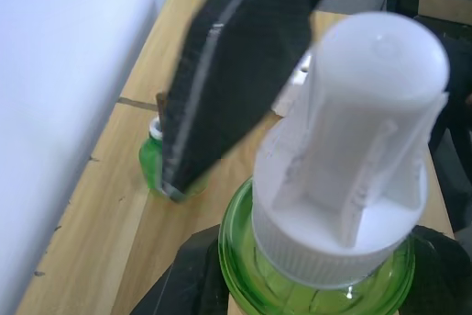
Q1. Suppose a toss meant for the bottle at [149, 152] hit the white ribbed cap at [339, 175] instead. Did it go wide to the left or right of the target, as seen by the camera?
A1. Right.

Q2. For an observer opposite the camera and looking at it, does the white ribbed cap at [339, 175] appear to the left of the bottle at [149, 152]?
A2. Yes.

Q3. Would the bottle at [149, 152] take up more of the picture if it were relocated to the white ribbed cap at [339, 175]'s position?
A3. Yes.

